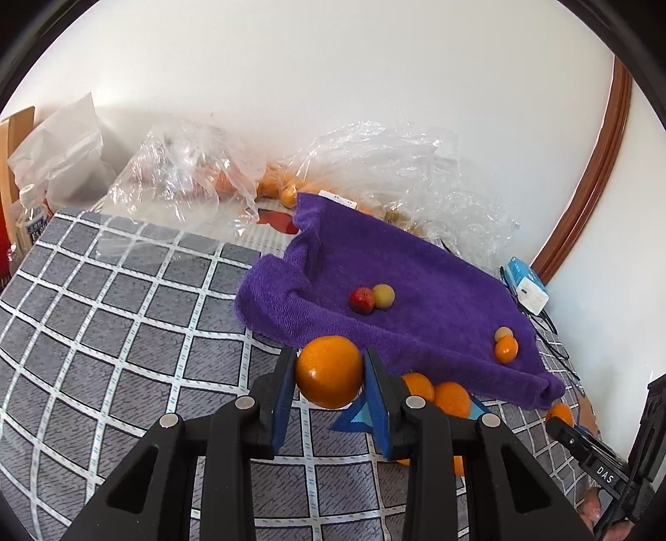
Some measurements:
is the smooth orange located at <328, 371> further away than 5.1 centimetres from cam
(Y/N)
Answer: Y.
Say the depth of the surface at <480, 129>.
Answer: About 35.9 centimetres.
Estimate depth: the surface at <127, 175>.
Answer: About 18.6 centimetres.
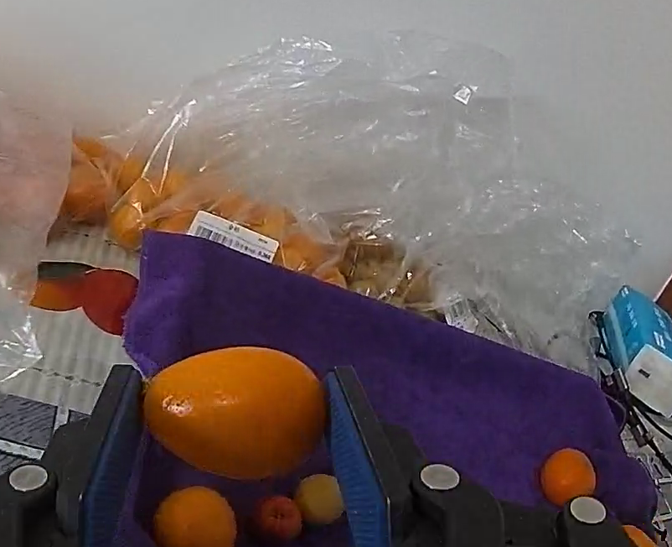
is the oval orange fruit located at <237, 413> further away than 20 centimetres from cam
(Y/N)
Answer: N.
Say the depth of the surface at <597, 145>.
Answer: About 46.7 centimetres.
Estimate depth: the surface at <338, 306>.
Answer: About 31.2 centimetres.
